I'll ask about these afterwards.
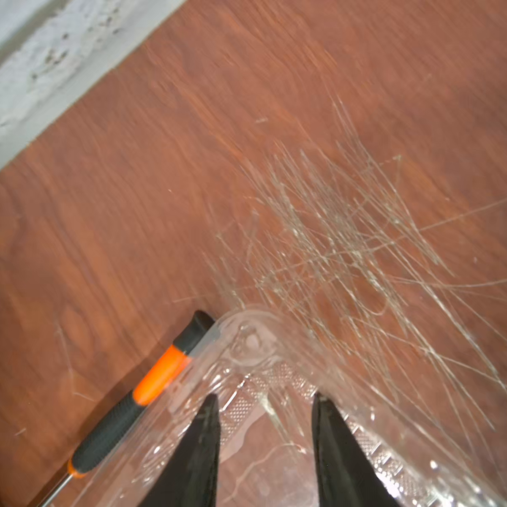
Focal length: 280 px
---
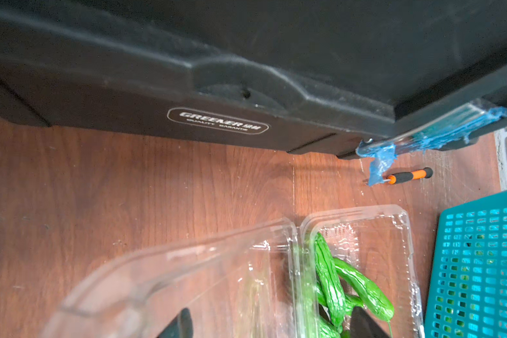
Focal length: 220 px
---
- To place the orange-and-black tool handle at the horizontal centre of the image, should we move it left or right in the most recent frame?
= left
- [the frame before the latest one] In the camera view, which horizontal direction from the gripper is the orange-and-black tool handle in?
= left
